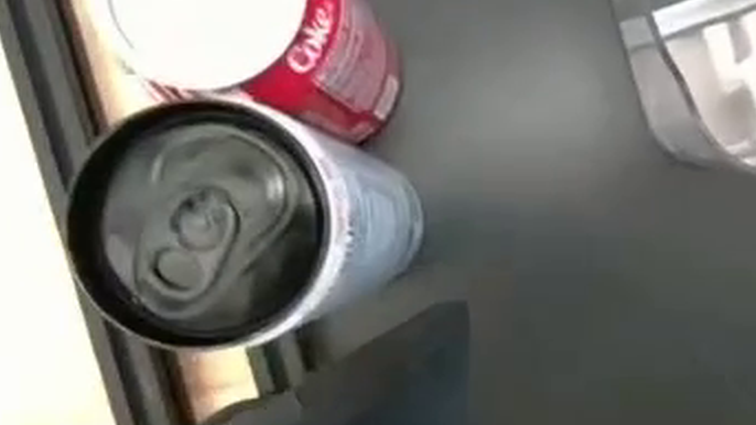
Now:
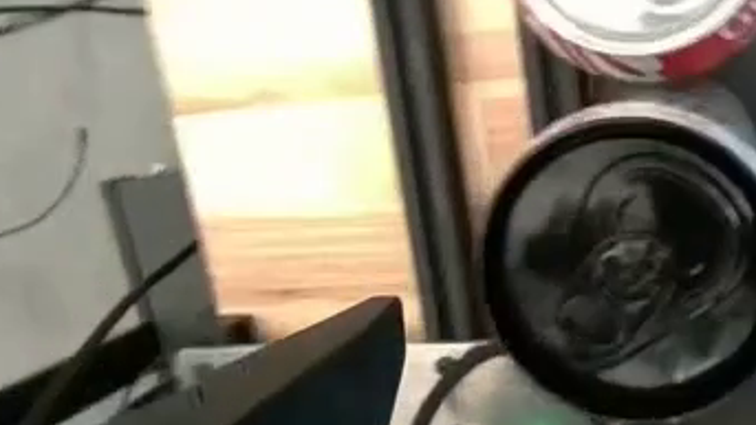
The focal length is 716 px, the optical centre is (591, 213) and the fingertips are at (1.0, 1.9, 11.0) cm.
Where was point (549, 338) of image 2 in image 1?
[142, 294]
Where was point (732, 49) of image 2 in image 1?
[312, 84]
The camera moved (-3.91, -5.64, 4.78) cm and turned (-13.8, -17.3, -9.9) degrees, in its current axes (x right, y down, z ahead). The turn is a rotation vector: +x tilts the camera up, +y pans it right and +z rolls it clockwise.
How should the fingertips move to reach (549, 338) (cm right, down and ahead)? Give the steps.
Match in image 1: (142, 294)
Lens distortion: small
Corrected for the turn = (142, 294) rotated by (13.8, 17.3, 9.9) degrees = (406, 68)
Parallax in y = 68 - 338 = -270 px
Pixels from centre = 68 - 213 = -145 px
Depth = (focal length · move down - pixels from centre · move ahead) / parallax = (716 · (-5.64) - (-145) · 4.78) / (-270) = (-4038.24 - (-693.1)) / (-270) = -3345.14 / (-270) = 12.4 cm
Right of the camera = (x - centre x) · depth / focal length = (549 - 591) · 12.4 / 716 = -0.7 cm
Down from the camera = (y - centre y) · depth / focal length = (338 - 213) · 12.4 / 716 = 2.2 cm
Offset = (right, down, depth) - fingertips = (-0.7, 2.2, 12.4) - (1.0, 1.9, 11.0) = (-1.7, 0.3, 1.4) cm
Is that point where the fingertips would close? maybe
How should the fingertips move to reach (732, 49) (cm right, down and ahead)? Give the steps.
Match in image 1: (312, 84)
Lens distortion: small
Corrected for the turn = (312, 84) rotated by (13.8, 17.3, 9.9) degrees = (570, -121)
Parallax in y = -121 - 49 = -170 px
Pixels from centre = -121 - 213 = -334 px
Depth = (focal length · move down - pixels from centre · move ahead) / parallax = (716 · (-5.64) - (-334) · 4.78) / (-170) = (-4038.24 - (-1596.52)) / (-170) = -2441.72 / (-170) = 14.4 cm
Right of the camera = (x - centre x) · depth / focal length = (732 - 591) · 14.4 / 716 = 2.8 cm
Down from the camera = (y - centre y) · depth / focal length = (49 - 213) · 14.4 / 716 = -3.3 cm
Offset = (right, down, depth) - fingertips = (2.8, -3.3, 14.4) - (1.0, 1.9, 11.0) = (1.8, -5.2, 3.4) cm
Is that point where the fingertips would close? no
